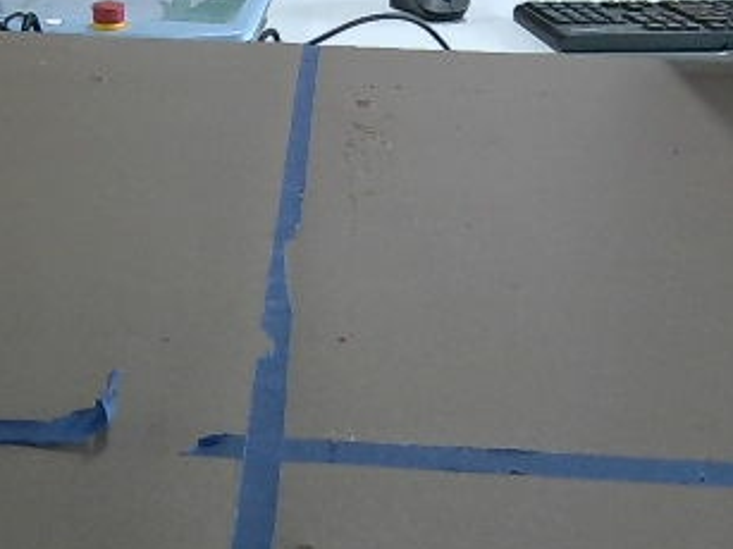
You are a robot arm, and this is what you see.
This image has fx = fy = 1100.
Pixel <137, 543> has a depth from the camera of 26.1 centimeters.
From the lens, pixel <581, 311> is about 38.0 centimeters away.
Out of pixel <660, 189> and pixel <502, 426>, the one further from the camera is pixel <660, 189>.
